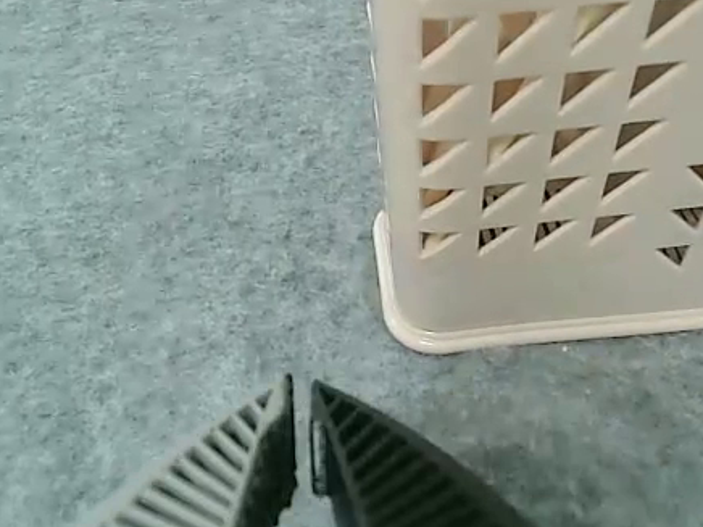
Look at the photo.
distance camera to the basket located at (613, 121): 0.156 metres.
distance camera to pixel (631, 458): 0.190 metres.
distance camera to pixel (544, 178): 0.167 metres.
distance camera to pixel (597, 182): 0.168 metres.
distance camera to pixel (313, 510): 0.193 metres.
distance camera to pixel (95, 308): 0.242 metres.
